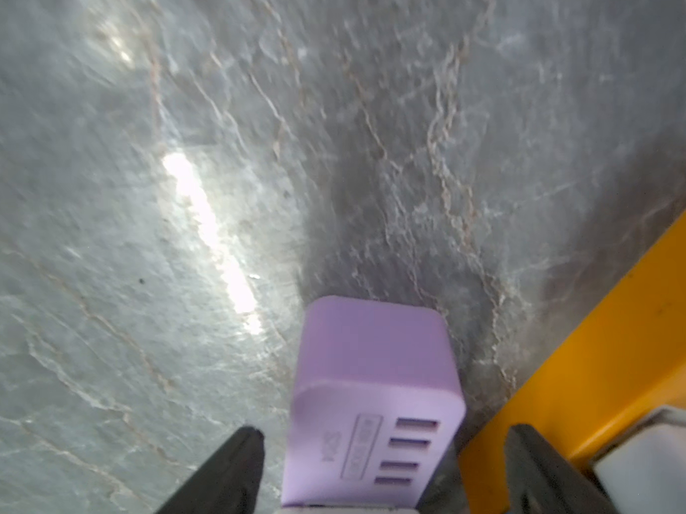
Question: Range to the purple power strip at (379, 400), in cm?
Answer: about 8.9cm

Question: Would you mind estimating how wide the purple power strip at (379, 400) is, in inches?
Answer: about 1.9in

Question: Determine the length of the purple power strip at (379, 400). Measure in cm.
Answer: about 6.7cm

